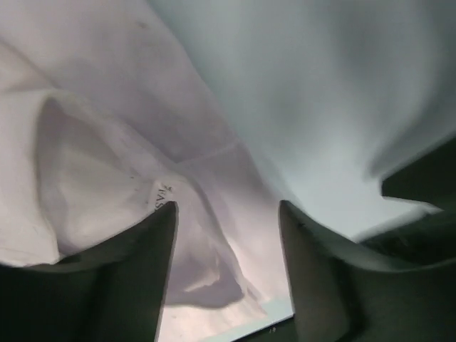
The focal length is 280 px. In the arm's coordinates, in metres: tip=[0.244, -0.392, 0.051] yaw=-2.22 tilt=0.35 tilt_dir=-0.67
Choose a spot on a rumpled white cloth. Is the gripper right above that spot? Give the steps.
Rumpled white cloth: pixel (107, 142)
Spot straight below the gripper: (227, 183)
Gap right in the picture ≈ -0.064 m
Gap up in the picture ≈ 0.029 m
Picture right, in the arm's axes = (cos(yaw), sin(yaw)) = (cos(-2.22), sin(-2.22)) = (-0.605, -0.797)
Picture up, in the arm's axes = (-sin(yaw), cos(yaw)) = (0.797, -0.605)
Move = gap right · picture right + gap up · picture up = -0.064 · (-0.605, -0.797) + 0.029 · (0.797, -0.605) = (0.062, 0.033) m
Target = tip + move = (0.244, -0.392) + (0.062, 0.033) = (0.306, -0.359) m
Length of the move = √(0.062² + 0.033²) = 0.070 m
Lined up (within 0.02 m)? 0.070 ≥ 0.02, so no
